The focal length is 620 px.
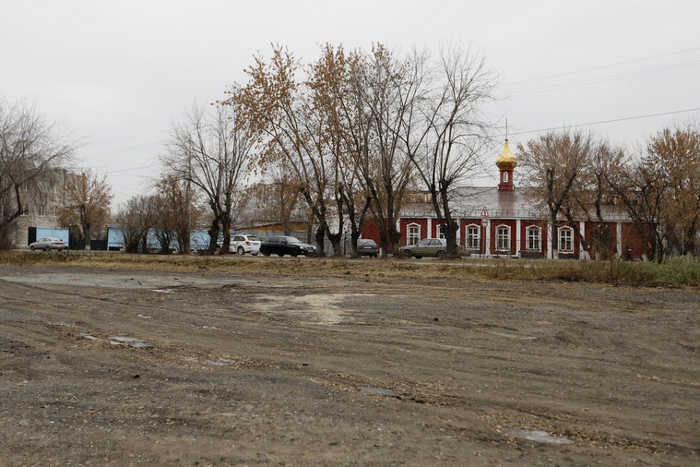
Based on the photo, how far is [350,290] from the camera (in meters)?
17.6

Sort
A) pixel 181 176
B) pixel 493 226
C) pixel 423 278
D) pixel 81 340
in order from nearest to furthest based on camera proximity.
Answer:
pixel 81 340 → pixel 423 278 → pixel 181 176 → pixel 493 226

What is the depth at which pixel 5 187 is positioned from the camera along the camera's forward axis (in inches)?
1694

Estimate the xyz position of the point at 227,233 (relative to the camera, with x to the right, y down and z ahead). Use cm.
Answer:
(-835, 3, 4234)

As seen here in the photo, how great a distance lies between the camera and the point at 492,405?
18.6 ft

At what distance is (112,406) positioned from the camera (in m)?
5.33

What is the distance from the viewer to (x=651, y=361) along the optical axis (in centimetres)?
795

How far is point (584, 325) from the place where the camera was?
10844 millimetres

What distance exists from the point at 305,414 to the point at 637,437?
261 cm

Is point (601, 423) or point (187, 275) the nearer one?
point (601, 423)

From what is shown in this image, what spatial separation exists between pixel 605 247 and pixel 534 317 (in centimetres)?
938

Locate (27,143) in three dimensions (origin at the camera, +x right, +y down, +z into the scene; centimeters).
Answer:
(-2247, -626, 4331)

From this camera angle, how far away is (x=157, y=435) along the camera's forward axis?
15.0ft

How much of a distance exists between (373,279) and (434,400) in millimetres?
16481

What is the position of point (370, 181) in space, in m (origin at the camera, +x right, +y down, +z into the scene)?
(1.14, -2.92, 34.84)

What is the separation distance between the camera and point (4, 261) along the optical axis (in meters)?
33.2

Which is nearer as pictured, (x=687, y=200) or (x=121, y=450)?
(x=121, y=450)

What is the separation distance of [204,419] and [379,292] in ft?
39.5

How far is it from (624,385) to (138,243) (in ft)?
126

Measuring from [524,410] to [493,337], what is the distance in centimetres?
413

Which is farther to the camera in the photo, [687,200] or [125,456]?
[687,200]

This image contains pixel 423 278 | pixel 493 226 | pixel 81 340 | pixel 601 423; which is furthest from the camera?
pixel 493 226

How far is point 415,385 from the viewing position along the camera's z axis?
641 centimetres
